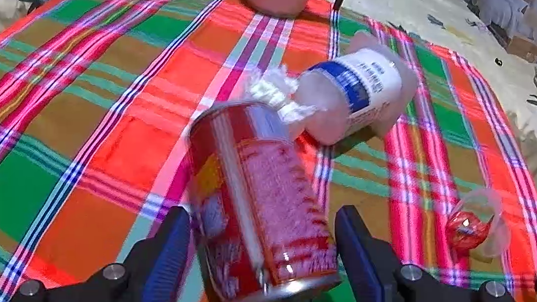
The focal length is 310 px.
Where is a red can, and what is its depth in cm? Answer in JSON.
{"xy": [269, 247], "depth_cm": 9.8}
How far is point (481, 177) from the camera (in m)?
0.217
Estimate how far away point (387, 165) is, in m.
0.202
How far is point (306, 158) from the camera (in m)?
0.189
